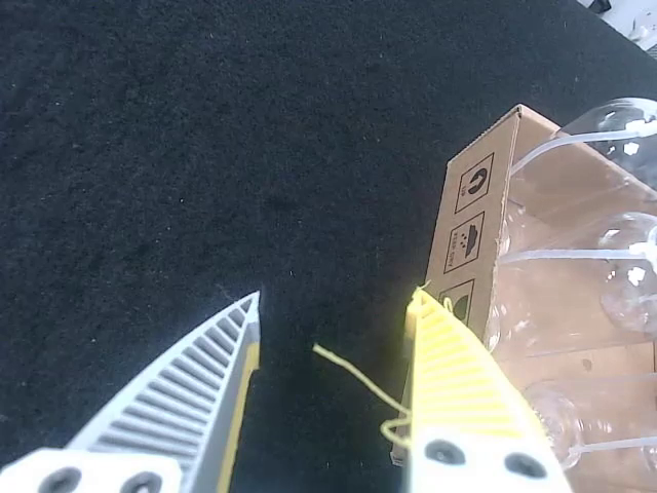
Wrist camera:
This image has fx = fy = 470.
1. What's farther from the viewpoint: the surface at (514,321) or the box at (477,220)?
The surface at (514,321).
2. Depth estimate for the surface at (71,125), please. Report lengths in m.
Approx. 0.175 metres.
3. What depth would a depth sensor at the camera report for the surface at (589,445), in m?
Approx. 0.208 metres.
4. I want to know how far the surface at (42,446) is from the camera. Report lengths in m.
Approx. 0.141 metres.
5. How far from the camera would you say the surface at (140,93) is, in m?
Approx. 0.189 metres.
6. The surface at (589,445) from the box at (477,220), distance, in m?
Approx. 0.118 metres.
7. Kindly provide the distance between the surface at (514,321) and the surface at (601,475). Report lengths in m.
Approx. 0.075 metres.
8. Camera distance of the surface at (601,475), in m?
Approx. 0.206 metres.
